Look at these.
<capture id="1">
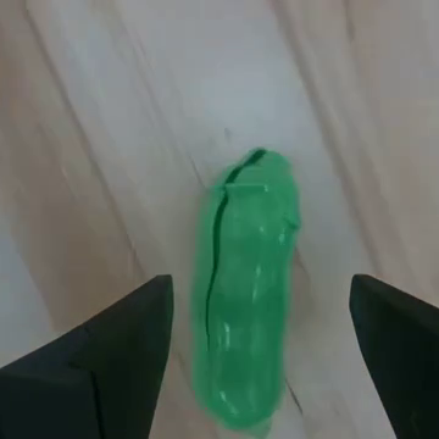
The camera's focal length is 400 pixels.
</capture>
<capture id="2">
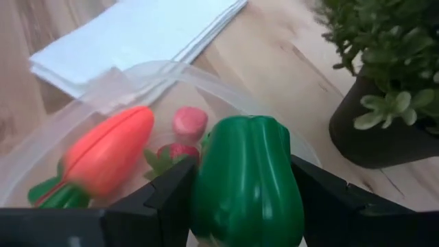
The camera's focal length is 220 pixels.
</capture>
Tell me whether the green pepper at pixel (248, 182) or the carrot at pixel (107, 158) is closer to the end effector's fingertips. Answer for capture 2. green pepper
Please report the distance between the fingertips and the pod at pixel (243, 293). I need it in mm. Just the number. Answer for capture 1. 6
